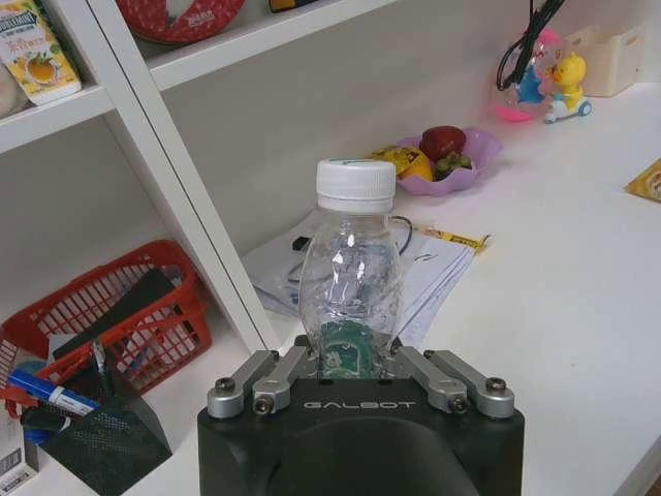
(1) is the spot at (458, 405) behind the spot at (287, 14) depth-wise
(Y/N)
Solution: N
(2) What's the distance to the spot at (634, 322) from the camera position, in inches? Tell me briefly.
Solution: I'd estimate 16.4 inches.
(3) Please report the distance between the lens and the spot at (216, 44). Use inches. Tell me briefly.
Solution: Approximately 14.4 inches.
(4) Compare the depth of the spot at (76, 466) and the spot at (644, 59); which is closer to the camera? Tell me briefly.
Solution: The spot at (76, 466), I think.
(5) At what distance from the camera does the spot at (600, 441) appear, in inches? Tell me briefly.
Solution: It's about 13.3 inches away.
